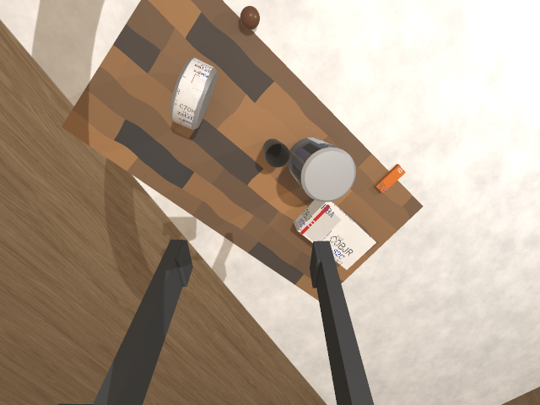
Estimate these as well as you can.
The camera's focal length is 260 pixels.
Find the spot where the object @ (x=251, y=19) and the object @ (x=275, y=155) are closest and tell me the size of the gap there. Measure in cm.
about 14.9 cm
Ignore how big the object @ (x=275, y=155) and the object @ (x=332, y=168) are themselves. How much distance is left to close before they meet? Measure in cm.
about 1.0 cm
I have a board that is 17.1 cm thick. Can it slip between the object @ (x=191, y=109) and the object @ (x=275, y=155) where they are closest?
no
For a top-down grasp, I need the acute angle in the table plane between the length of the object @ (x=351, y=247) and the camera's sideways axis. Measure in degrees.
about 42 degrees
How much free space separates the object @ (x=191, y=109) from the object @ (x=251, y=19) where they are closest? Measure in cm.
about 7.0 cm
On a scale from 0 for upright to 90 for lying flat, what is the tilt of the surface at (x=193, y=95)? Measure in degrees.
about 89 degrees
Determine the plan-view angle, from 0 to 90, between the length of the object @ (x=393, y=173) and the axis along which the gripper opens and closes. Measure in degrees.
about 47 degrees
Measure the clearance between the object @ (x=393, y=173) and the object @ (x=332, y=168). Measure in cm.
about 9.6 cm
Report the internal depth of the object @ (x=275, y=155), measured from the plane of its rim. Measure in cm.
about 5.9 cm
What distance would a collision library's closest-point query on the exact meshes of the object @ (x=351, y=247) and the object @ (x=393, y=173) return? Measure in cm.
about 7.1 cm
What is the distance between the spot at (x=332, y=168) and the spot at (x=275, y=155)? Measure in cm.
about 12.3 cm
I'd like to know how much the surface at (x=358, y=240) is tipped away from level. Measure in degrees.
about 0 degrees
